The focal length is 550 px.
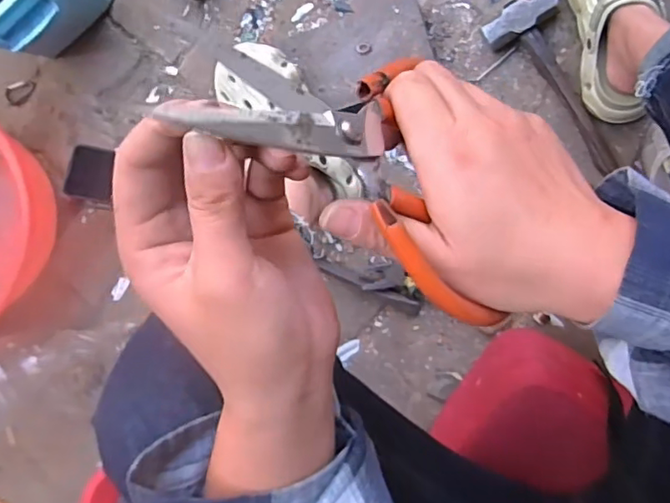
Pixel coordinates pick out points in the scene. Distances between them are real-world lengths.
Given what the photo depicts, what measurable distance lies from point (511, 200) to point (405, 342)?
58.6cm

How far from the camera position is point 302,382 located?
0.259 m

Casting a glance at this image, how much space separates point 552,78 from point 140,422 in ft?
1.890

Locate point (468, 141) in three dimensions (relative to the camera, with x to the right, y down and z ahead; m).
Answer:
(0.059, -0.048, 0.229)

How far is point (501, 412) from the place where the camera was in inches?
21.23

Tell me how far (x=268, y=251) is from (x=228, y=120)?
0.091m

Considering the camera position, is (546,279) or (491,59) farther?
(491,59)

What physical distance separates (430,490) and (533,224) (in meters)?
0.276

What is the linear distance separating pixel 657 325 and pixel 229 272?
0.575ft

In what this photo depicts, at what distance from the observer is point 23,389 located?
0.865 meters

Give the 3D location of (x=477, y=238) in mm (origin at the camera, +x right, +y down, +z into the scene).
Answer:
(62, -6, 230)

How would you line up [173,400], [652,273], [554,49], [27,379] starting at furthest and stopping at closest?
[27,379] > [554,49] > [173,400] > [652,273]

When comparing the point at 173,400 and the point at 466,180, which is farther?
the point at 173,400

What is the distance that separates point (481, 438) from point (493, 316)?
0.344 meters

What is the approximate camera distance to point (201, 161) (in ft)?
0.707

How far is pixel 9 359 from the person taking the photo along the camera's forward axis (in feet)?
2.756

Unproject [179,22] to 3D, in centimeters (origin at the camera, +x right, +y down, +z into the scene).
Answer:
(-22.4, -34.4, 82.9)

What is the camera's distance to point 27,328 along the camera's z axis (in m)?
0.849

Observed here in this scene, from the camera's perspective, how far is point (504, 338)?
648 millimetres

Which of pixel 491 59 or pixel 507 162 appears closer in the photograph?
pixel 507 162

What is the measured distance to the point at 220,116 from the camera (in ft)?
0.613

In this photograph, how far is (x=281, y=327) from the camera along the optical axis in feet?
0.775

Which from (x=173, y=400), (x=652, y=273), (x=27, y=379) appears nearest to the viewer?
(x=652, y=273)
